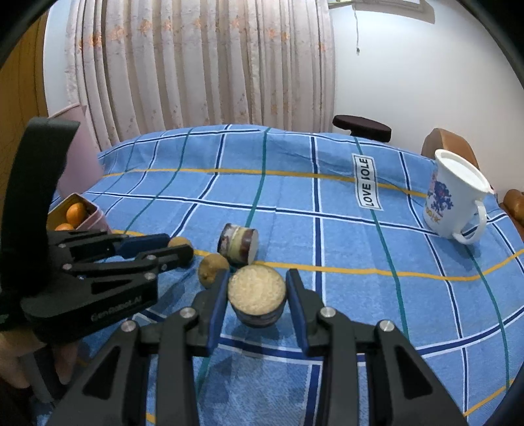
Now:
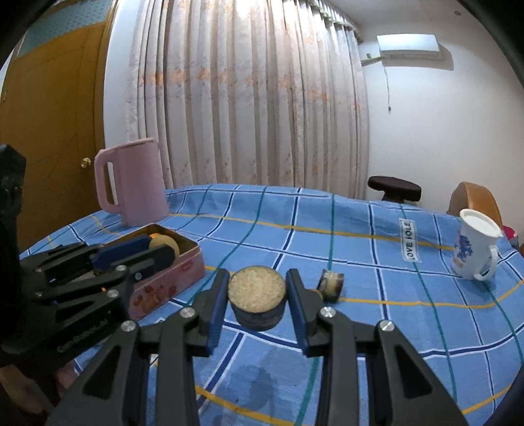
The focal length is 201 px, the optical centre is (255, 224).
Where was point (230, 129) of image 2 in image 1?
[177, 76]
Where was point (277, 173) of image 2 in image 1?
[232, 115]
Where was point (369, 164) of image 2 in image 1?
[335, 103]
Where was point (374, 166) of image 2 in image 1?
[340, 106]
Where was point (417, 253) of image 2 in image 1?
[377, 198]
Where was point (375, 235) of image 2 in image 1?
[320, 173]
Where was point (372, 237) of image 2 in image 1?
[315, 176]
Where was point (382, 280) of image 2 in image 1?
[322, 236]
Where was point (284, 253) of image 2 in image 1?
[199, 202]
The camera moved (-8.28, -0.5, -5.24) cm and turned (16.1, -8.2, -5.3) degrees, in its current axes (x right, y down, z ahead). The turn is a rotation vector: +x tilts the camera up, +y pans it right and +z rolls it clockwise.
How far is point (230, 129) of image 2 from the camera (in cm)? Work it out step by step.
Same point in image 1: (177, 76)
Lens distortion: too large to triangulate
Depth by eye ≈ 121.1 cm
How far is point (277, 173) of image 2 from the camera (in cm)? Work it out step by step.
Same point in image 1: (232, 115)
Lens distortion: too large to triangulate
Depth by eye ≈ 146.8 cm
